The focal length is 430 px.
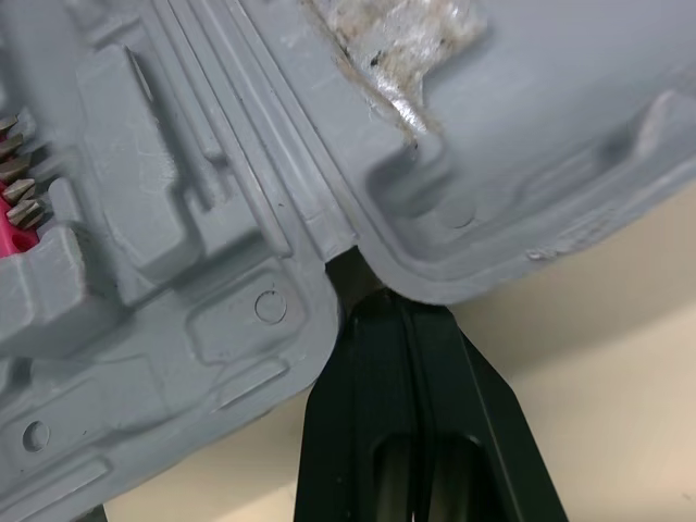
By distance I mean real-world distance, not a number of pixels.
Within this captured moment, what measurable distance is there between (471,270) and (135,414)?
78 mm

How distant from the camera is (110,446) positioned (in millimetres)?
86

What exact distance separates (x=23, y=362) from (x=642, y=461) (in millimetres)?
142

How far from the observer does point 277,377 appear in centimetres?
7.8

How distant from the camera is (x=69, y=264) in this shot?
102 millimetres

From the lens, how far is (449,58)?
10.1 cm

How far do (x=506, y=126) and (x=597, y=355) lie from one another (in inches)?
2.10

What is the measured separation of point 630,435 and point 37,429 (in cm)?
12.8

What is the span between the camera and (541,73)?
9.8 centimetres

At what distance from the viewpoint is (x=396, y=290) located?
0.251ft

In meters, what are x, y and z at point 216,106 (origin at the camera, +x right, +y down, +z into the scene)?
(-0.031, -0.036, 0.099)

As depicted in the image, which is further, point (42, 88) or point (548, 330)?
point (42, 88)

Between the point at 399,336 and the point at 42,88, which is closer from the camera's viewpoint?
the point at 399,336

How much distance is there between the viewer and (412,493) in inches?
2.46

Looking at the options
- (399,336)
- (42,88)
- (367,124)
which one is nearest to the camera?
(399,336)

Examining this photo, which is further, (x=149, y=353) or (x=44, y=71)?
(x=44, y=71)

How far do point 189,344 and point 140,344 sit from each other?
1.3cm

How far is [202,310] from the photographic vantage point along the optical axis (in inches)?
3.87

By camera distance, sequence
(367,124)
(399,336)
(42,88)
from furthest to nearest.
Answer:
1. (42,88)
2. (367,124)
3. (399,336)

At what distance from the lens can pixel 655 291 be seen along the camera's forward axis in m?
0.090

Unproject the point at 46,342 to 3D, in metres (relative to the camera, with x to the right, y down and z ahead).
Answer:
(-0.073, 0.019, 0.102)

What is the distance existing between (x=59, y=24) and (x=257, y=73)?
7.8 cm

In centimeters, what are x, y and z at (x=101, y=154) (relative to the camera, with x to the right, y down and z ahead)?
(-6.1, -2.6, 10.4)
